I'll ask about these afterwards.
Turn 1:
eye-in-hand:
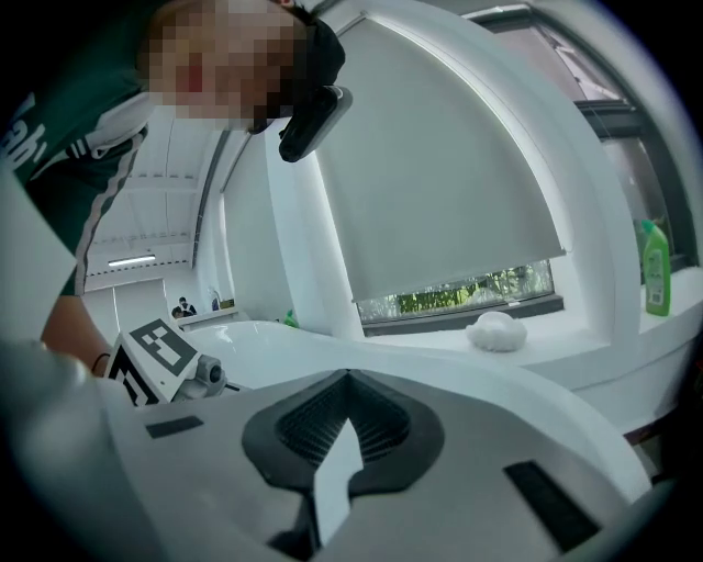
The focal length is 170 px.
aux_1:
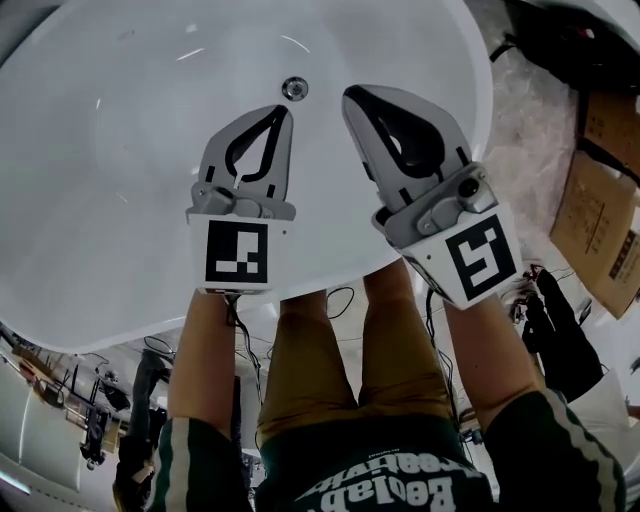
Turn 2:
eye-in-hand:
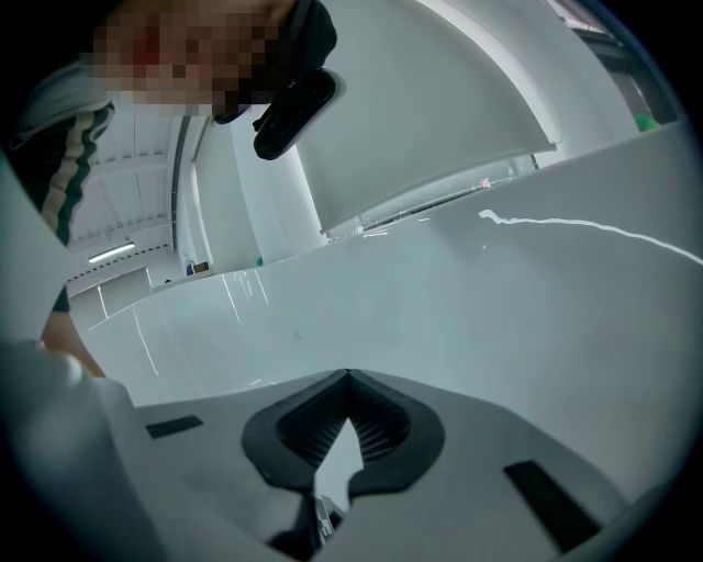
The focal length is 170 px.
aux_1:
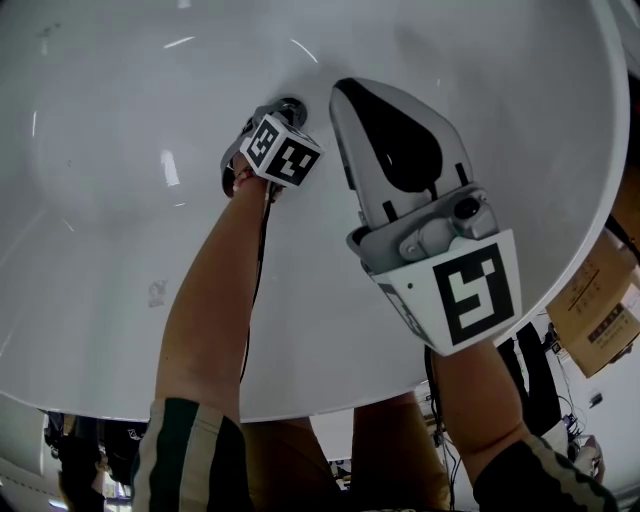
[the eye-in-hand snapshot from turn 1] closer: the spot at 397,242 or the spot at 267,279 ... the spot at 397,242
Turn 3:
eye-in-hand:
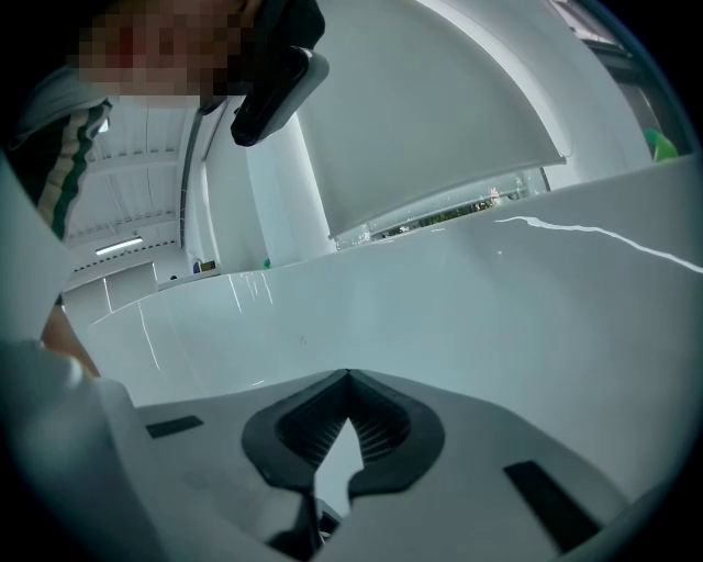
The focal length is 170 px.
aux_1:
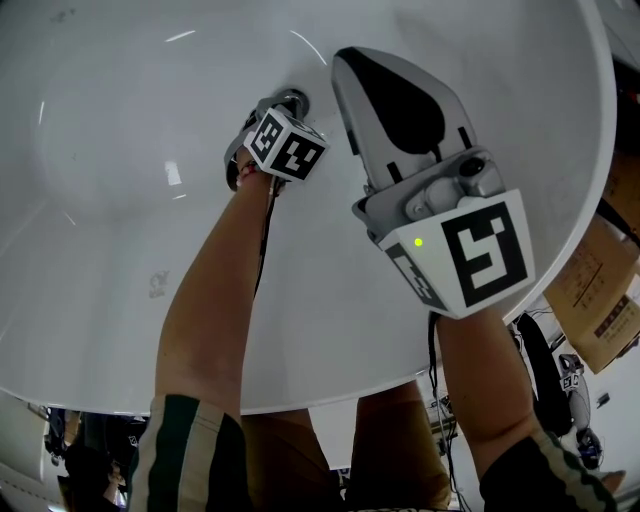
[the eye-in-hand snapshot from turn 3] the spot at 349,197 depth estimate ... 511 mm
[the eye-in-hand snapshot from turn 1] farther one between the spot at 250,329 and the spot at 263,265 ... the spot at 263,265
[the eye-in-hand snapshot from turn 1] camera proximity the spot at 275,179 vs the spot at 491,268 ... the spot at 491,268
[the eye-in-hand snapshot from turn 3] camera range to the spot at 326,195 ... 559 mm
